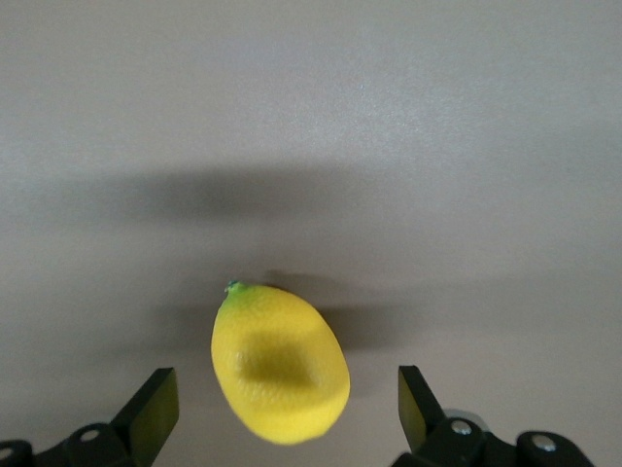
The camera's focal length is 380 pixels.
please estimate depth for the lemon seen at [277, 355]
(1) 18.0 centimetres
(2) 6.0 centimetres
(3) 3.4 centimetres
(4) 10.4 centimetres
(1)
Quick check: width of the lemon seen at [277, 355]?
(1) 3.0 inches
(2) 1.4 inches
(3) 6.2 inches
(1)
